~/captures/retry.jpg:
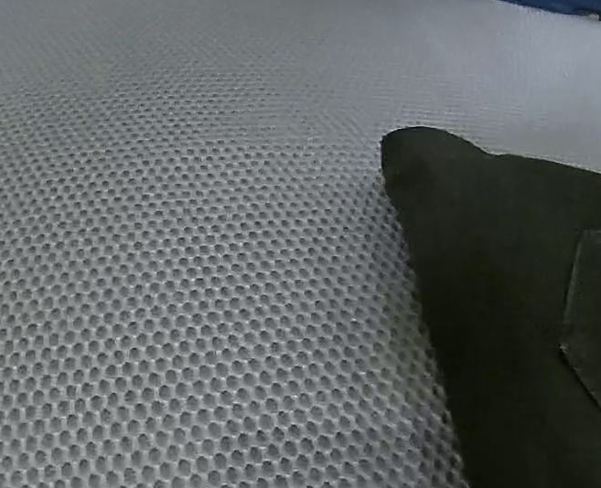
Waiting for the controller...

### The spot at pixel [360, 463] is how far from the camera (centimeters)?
17.3 centimeters

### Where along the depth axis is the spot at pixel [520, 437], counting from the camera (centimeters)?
14.2 centimeters

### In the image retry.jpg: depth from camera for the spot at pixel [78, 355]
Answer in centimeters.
18.2 centimeters

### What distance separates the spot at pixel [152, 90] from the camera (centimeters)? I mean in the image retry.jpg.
28.9 centimeters

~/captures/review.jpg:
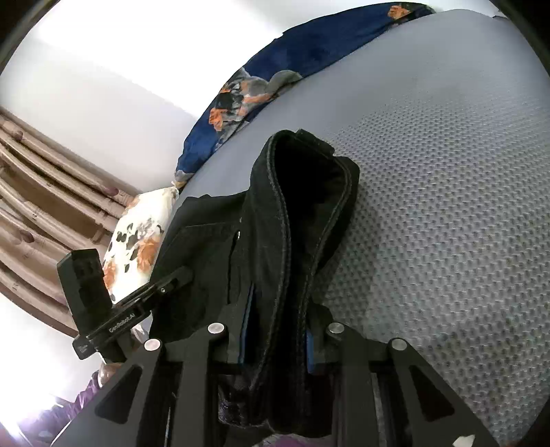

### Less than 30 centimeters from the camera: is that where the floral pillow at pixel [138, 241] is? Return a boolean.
False

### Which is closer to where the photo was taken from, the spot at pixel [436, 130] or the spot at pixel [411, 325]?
The spot at pixel [411, 325]

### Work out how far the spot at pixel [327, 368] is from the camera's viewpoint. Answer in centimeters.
6.2 centimeters

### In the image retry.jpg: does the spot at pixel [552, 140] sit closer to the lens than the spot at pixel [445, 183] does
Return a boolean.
False

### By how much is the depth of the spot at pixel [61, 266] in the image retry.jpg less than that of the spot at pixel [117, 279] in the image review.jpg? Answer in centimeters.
47.8 centimeters

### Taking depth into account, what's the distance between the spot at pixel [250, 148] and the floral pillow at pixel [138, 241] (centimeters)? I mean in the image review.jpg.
64.6 centimeters

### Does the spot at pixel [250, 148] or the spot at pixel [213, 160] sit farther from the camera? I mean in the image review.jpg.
The spot at pixel [213, 160]

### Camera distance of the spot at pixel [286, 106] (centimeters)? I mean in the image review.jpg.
37.3 centimeters

